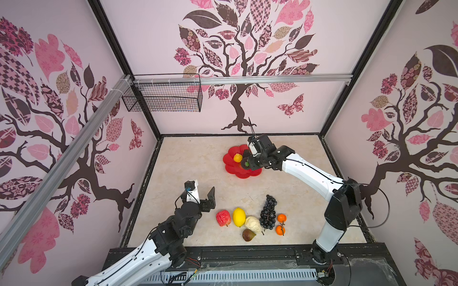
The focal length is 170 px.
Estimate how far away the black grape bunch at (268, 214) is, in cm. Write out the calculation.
True span ≈ 12.6 cm
Endpoints: (267, 228), (268, 201)
Span in pixels = √((268 - 267)² + (228 - 201)²) = 27 px
Distance from the camera = focal length · true span / span in pixels = 170 · 12.6 / 27 = 79.3 cm
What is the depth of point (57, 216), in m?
0.554
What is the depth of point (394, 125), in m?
0.727
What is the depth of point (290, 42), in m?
0.828
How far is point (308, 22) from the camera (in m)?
0.764
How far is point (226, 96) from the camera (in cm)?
106.4
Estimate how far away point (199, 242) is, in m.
0.798
